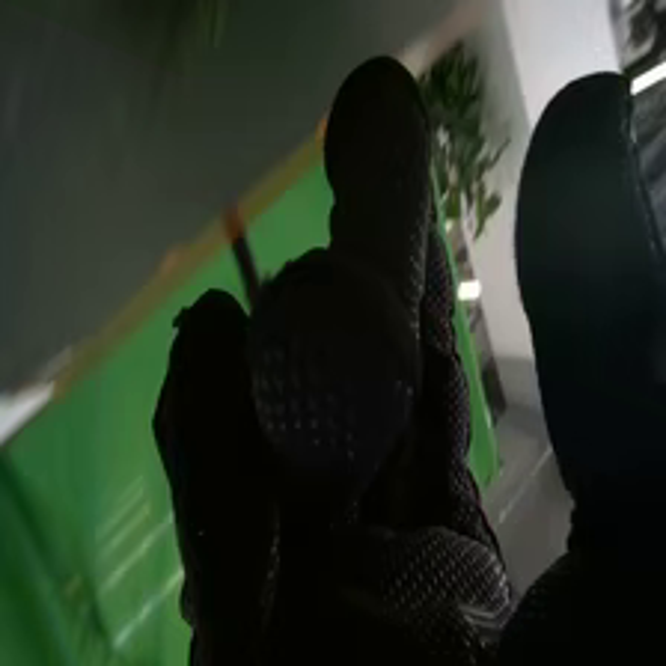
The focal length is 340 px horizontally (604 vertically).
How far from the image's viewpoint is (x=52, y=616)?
1.19 meters

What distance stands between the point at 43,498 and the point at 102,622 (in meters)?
0.34

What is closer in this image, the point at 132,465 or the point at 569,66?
the point at 132,465

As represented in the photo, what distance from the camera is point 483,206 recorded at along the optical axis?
281.7 centimetres

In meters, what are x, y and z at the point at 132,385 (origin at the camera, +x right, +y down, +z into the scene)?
(-0.763, 0.115, 1.250)

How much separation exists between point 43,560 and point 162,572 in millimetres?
388

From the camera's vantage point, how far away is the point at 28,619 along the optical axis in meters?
1.15

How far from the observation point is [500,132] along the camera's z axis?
2.58 metres

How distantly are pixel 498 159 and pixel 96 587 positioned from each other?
2918 mm

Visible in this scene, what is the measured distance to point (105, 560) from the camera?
1260 mm

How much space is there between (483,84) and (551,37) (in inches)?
17.86

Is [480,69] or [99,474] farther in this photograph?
[480,69]

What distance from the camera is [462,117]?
270.7 centimetres

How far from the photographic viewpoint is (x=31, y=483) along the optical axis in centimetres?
118.0

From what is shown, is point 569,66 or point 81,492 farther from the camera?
point 569,66

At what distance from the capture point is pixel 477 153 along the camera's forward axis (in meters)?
2.73

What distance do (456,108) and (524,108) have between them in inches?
19.88

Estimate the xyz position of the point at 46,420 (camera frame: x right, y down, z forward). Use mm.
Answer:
(-1031, 180, 1183)

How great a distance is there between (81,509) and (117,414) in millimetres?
234

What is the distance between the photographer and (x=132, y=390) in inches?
49.31

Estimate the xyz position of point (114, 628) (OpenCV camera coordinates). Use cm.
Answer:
(-84.7, 64.2, 127.2)
